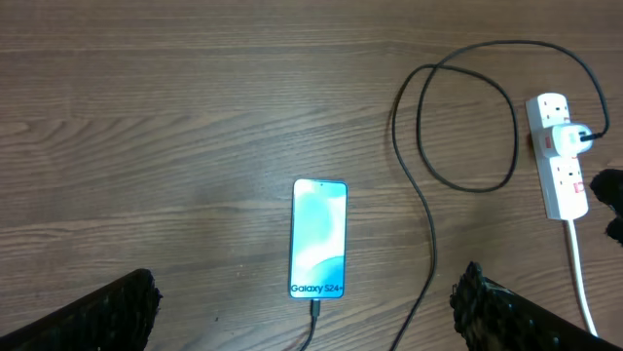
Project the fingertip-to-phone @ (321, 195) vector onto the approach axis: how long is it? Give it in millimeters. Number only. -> 309
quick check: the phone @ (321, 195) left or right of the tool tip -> right
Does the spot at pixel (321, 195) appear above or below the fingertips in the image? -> above
